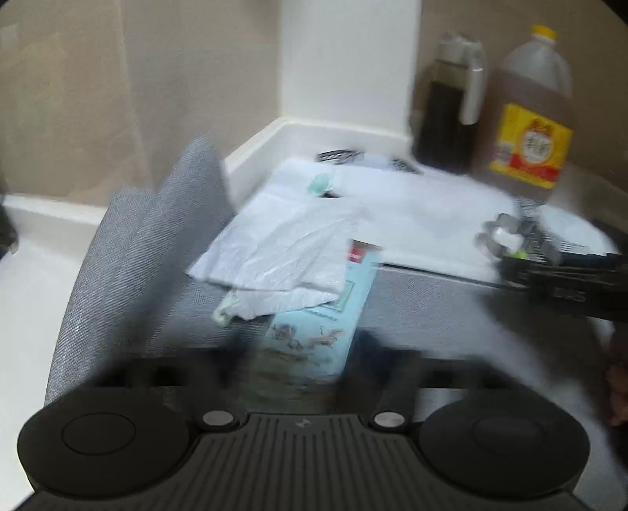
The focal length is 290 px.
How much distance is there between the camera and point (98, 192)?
15.8cm

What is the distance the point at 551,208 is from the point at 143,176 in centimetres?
40.6

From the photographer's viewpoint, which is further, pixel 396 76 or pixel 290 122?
pixel 290 122

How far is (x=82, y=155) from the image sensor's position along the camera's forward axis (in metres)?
0.14

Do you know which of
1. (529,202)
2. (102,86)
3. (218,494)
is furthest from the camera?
(529,202)

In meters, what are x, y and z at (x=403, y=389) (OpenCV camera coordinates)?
(0.027, 0.035, 0.072)

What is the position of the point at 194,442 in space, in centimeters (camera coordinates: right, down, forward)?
(-2.4, 3.8, 5.0)

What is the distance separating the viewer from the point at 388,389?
7.3cm

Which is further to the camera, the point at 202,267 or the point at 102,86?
the point at 202,267

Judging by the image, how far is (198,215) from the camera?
166mm

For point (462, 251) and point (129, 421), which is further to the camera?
point (462, 251)

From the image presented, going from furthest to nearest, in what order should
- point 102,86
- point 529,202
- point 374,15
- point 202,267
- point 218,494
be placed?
point 529,202 → point 374,15 → point 202,267 → point 102,86 → point 218,494

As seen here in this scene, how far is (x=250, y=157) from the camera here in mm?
244

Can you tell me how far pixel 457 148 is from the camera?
326mm

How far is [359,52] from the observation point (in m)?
0.25

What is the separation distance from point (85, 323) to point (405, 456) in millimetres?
139

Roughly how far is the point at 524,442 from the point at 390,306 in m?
0.14

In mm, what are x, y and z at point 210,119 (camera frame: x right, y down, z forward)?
(-70, -103, 186)

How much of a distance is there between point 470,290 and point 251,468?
7.84 inches

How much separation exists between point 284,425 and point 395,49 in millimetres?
328

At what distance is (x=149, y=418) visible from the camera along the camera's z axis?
0.05m

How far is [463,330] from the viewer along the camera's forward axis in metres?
0.17

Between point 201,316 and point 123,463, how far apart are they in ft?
0.41
